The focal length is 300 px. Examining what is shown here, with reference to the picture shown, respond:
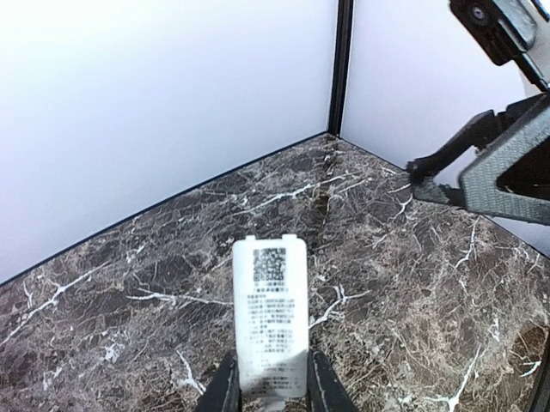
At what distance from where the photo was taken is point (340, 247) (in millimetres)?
477

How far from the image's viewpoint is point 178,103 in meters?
0.52

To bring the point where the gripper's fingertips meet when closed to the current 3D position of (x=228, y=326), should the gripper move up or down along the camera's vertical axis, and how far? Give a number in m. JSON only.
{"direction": "down", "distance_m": 0.105}

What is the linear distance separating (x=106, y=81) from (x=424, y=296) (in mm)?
615

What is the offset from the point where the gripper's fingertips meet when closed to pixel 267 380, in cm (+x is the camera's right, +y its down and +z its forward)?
(-0.3, 0.4, -0.5)

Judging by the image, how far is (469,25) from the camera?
0.387 feet

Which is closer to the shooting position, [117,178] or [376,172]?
[117,178]

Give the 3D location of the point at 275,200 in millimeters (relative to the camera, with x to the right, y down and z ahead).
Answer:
(15, -13, 576)

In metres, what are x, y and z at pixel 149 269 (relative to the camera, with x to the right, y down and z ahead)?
(-0.189, 0.101, 0.440)

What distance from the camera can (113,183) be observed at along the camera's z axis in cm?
50.8

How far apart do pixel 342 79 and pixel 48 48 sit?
0.72 m

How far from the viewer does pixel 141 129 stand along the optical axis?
499 millimetres

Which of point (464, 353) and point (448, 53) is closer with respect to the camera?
point (464, 353)

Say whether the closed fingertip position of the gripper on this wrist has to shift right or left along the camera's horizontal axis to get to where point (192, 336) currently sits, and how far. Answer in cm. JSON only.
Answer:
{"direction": "left", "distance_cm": 10.3}

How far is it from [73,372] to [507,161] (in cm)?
47.4

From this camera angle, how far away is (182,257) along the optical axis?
0.46 m

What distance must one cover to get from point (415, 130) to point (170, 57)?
59.6 centimetres

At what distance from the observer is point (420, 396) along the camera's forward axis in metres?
0.28

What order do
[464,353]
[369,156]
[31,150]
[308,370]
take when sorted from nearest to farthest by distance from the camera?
[308,370], [464,353], [31,150], [369,156]

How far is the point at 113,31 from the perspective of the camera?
37.3cm

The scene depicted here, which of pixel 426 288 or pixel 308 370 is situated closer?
pixel 308 370

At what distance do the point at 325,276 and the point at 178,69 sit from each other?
1.450 feet

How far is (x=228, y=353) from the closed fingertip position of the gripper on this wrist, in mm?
284

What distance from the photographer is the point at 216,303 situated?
1.302 feet

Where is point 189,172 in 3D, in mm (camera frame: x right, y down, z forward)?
(-169, -76, 618)

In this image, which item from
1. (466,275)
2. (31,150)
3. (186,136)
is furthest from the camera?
(186,136)

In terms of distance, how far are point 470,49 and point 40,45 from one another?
0.80 m
